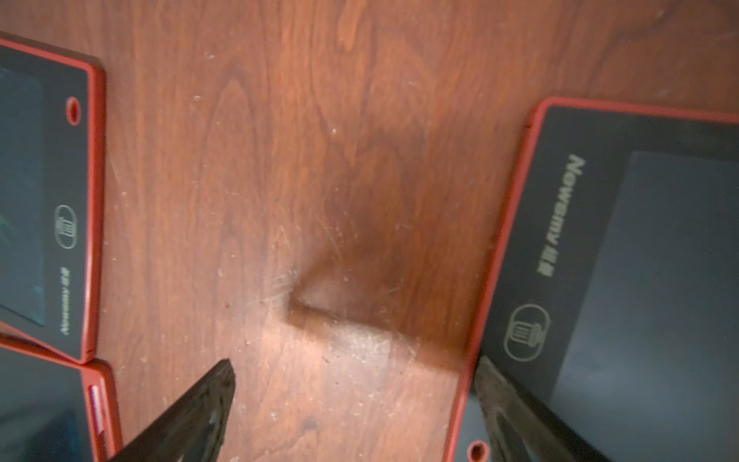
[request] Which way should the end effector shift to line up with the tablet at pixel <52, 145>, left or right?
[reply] Left
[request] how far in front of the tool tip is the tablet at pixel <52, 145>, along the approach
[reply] 2.3 inches
